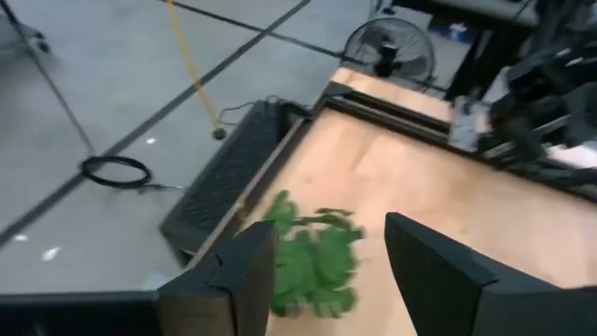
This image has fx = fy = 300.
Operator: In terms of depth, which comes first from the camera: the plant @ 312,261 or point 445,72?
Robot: The plant @ 312,261.
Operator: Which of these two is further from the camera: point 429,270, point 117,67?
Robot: Point 117,67.
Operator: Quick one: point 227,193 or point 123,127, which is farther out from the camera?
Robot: Point 123,127.
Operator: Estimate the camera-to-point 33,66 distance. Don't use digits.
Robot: Two hundred six centimetres.
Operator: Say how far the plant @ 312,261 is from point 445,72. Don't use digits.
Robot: Two hundred fifty-one centimetres.
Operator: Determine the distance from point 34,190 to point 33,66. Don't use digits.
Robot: One hundred seventeen centimetres.
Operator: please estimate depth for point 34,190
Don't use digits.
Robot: One hundred forty-four centimetres.
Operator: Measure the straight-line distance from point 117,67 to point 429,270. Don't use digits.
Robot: Two hundred fifty-nine centimetres.
